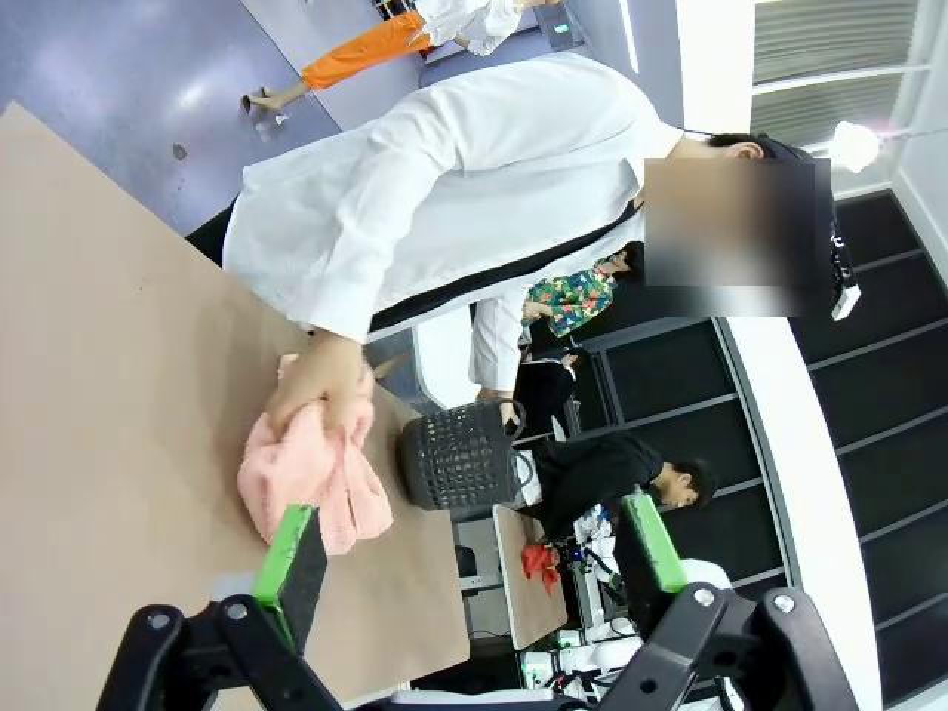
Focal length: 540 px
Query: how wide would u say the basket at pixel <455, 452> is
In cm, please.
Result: ~21.8 cm
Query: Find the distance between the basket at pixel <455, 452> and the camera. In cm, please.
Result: ~97.6 cm
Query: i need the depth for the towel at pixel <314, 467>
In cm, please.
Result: ~59.7 cm
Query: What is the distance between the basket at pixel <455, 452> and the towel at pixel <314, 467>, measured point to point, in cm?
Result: ~41.0 cm
